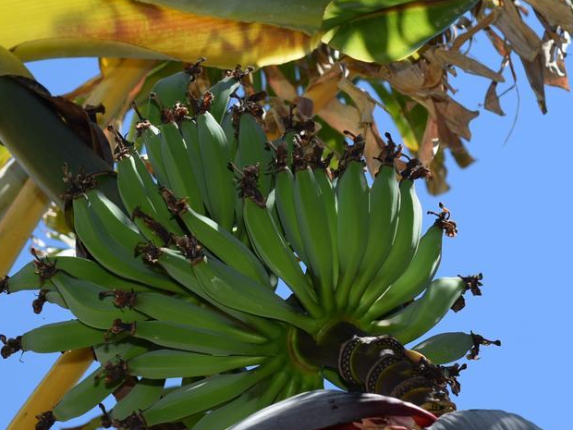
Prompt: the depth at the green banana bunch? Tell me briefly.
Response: Its depth is about 4.6 feet.

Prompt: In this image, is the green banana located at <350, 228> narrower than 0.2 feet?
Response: yes

